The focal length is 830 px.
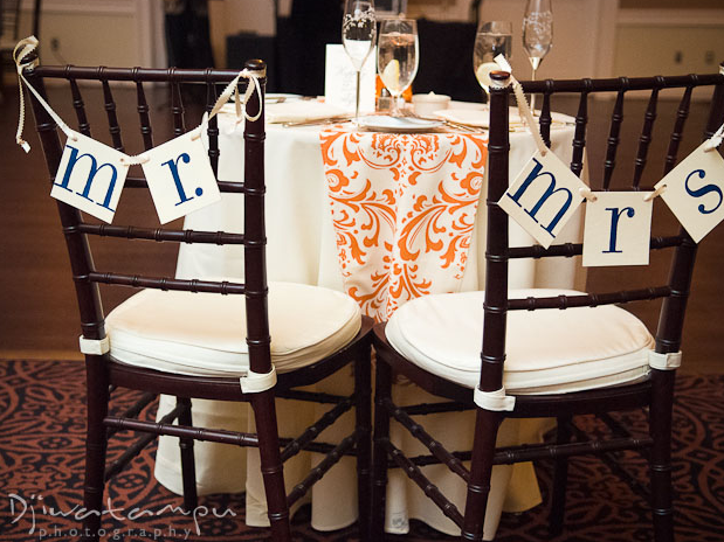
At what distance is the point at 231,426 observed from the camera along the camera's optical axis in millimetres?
1760

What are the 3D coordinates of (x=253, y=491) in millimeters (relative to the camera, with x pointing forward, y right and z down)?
(1671, -220, 445)

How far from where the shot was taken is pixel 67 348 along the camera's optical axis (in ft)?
8.16

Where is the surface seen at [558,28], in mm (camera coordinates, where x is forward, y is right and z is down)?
(7912, 1866, -2305)

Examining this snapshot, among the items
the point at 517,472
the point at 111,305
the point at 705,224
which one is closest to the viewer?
the point at 705,224

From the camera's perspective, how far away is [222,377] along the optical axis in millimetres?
1294

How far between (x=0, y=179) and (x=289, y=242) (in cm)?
339

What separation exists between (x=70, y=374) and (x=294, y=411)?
3.07 ft

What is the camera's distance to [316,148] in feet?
5.23

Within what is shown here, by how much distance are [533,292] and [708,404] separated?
3.27 feet

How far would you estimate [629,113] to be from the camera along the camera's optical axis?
714cm

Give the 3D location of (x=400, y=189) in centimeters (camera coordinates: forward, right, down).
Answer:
(157, 7, -15)

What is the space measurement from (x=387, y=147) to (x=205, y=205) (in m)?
0.51

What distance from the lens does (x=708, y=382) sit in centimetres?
236

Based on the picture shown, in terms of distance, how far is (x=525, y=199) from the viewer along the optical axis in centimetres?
109

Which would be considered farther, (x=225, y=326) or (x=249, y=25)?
(x=249, y=25)

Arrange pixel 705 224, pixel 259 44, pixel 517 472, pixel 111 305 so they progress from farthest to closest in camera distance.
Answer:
pixel 259 44
pixel 111 305
pixel 517 472
pixel 705 224

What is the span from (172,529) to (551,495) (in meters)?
0.79

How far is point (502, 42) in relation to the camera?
1.75 m

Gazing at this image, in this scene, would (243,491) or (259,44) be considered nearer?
(243,491)

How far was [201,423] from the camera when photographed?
1778 millimetres

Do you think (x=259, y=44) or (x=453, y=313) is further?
(x=259, y=44)

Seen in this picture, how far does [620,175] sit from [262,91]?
12.8 ft
